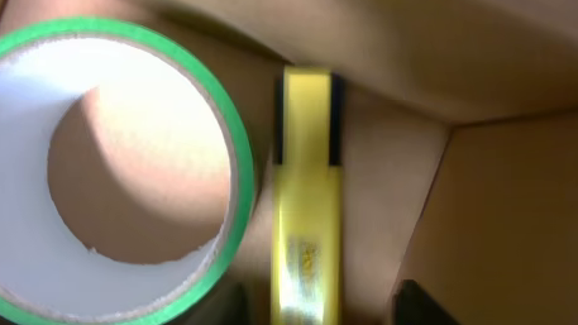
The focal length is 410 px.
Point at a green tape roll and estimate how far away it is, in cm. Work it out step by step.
Pixel: (99, 324)
Opposite edges: (13, 321), (157, 34)
Size in pixels = sqrt((157 - 13)**2 + (321 - 34)**2) = 321 px
Physical size ~ 8.9 cm
Distance = focal length * physical size / size in pixels = 410 * 8.9 / 321 = 11.4 cm
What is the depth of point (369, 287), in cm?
17.2
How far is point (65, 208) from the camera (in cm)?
16.0
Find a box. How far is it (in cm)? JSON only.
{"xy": [522, 52], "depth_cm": 8.6}
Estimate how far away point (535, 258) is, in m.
0.098
